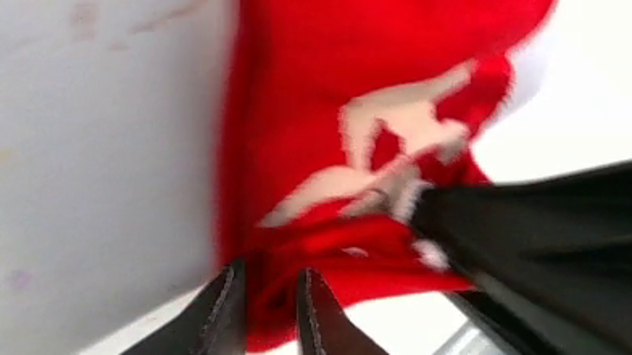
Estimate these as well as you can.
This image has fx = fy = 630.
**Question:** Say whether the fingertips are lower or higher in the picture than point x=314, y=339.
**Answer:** higher

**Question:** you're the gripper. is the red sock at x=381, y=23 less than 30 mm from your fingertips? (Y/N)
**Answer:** N

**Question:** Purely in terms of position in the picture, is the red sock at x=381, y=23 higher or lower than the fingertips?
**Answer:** higher

